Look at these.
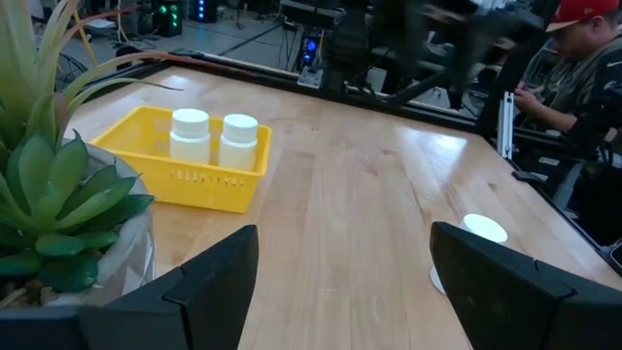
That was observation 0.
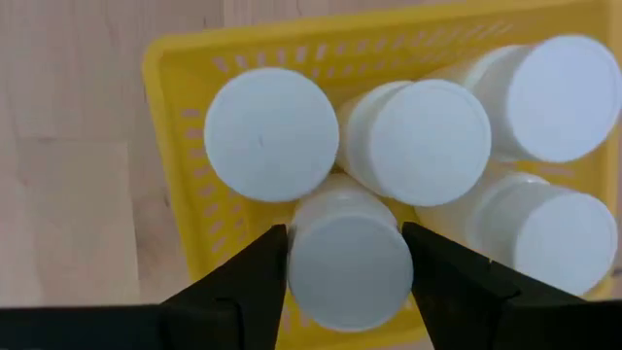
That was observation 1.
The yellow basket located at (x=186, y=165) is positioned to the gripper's left.
